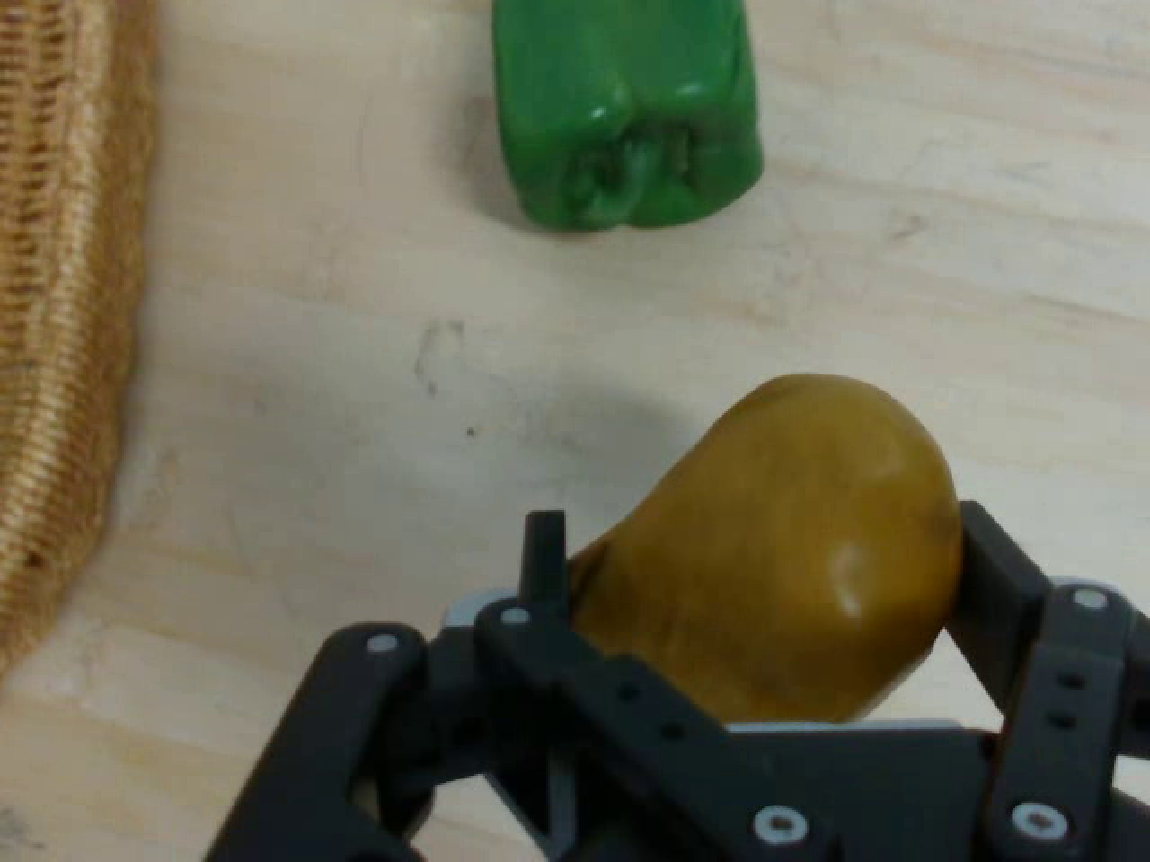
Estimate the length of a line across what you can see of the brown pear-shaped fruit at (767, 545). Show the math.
Actual size ≈ 5.1 cm
Endpoints: (683, 457), (899, 683)
Apparent size = √((899 - 683)² + (683 - 457)²) = 313 px
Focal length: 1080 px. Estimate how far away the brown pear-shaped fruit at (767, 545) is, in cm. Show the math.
Distance from the camera = focal length × actual size / apparent size = 1080 × 5.1 / 313 = 17.6 cm
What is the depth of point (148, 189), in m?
0.32
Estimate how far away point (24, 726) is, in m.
0.28
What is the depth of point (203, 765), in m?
0.28
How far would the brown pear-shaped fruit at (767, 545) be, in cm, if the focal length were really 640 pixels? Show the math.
Distance from the camera = focal length × actual size / apparent size = 640 × 5.1 / 313 = 10.4 cm
